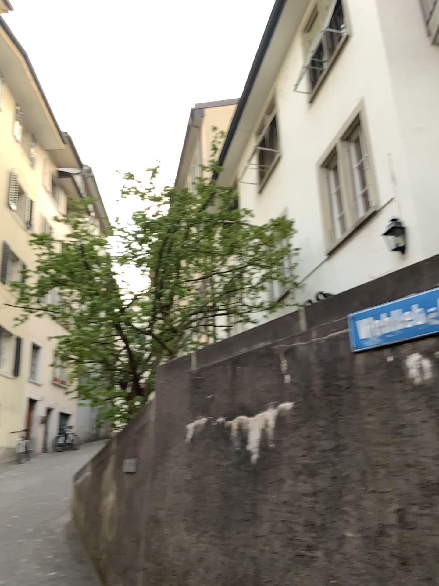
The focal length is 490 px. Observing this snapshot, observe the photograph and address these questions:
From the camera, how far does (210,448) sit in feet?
11.2

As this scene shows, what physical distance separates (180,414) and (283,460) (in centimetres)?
125

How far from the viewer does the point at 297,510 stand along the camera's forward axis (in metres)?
2.63

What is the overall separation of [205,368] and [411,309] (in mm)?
1783

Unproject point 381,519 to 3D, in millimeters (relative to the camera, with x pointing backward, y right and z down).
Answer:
(-2221, 730, 1031)

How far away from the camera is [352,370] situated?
8.41ft

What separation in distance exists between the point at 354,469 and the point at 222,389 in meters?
1.27

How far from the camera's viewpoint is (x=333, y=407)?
261cm

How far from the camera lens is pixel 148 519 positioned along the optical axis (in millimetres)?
3906

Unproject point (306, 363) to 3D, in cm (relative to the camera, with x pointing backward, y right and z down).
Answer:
(-285, 50, 42)

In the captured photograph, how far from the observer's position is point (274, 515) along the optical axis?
276cm

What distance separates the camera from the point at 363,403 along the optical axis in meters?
2.45

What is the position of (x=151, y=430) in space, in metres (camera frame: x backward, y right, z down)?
(-4.23, -0.60, 1.19)

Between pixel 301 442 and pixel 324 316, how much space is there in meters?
0.71

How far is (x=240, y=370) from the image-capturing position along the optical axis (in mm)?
3354

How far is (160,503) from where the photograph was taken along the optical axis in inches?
150
